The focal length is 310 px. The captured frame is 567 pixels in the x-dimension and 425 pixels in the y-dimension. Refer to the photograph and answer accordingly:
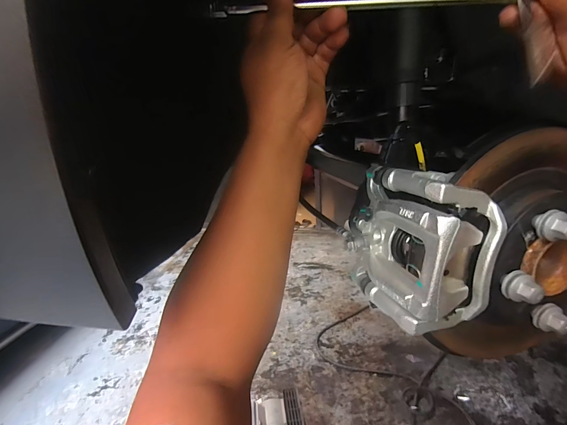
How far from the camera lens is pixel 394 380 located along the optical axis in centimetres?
193.5

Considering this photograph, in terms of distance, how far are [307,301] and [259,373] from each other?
804 millimetres

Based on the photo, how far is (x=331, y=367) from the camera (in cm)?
206.4

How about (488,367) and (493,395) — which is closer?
(493,395)

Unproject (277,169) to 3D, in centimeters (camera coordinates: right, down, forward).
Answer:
(-0.5, -3.8, 27.8)

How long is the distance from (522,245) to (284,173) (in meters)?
0.244

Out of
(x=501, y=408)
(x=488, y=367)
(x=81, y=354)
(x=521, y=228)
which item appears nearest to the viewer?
(x=521, y=228)

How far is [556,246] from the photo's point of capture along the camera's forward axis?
1.091 feet

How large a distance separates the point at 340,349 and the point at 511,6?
7.454 feet

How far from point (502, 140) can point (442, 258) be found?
13.4 centimetres

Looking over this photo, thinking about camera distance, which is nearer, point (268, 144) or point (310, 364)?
point (268, 144)

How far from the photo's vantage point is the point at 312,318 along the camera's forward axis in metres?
2.545

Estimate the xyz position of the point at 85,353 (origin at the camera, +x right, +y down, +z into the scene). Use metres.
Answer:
(-1.480, 1.053, 2.332)

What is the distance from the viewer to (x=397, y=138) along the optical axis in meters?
0.400

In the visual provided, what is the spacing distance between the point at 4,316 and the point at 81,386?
2.071m

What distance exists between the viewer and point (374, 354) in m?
2.182

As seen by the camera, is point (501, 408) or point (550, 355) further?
point (550, 355)

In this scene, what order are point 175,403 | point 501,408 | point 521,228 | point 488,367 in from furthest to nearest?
point 488,367 → point 501,408 → point 521,228 → point 175,403

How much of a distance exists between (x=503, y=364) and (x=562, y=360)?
41.9 centimetres

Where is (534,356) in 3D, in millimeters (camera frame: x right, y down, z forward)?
(1645, 944, 2044)

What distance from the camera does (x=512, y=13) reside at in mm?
243

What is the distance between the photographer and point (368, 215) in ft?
1.186

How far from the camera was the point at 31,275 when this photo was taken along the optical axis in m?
0.442
